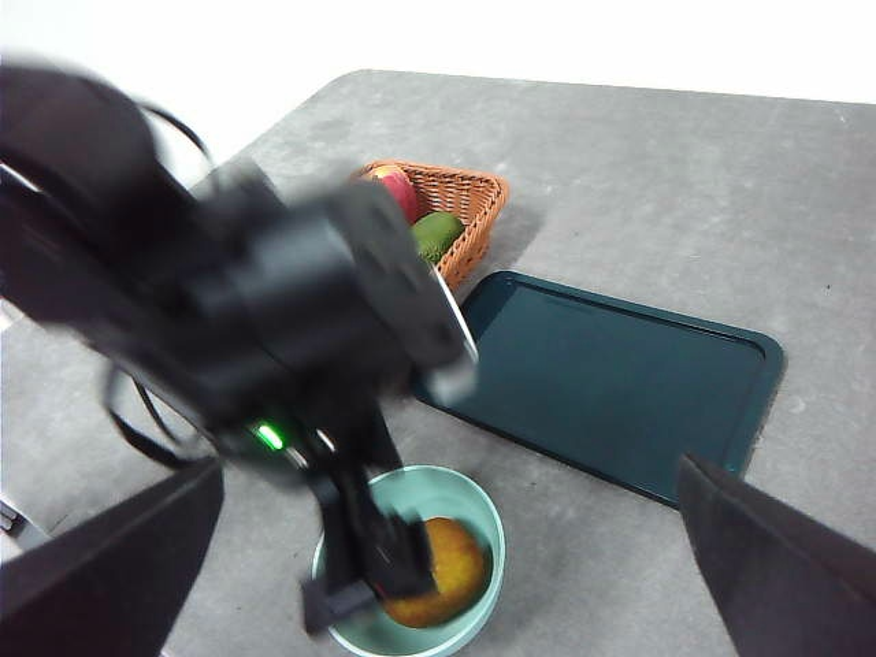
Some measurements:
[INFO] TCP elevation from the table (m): 0.297
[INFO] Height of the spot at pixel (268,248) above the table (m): 0.297
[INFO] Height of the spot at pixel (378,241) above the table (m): 0.286
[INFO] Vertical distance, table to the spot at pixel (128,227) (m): 0.313
